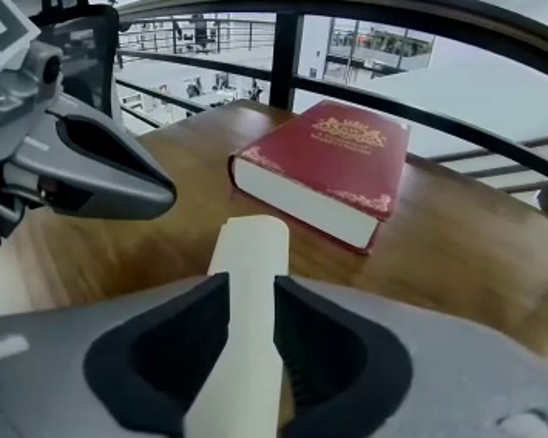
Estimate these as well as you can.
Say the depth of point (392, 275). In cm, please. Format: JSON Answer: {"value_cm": 21.2}
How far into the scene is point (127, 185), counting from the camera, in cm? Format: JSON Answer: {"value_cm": 12.0}
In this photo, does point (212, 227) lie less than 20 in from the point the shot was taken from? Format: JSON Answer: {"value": true}
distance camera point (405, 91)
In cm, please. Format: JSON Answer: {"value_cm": 153.0}
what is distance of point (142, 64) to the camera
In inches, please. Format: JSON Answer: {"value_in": 124.2}
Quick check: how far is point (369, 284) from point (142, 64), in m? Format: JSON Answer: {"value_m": 4.691}
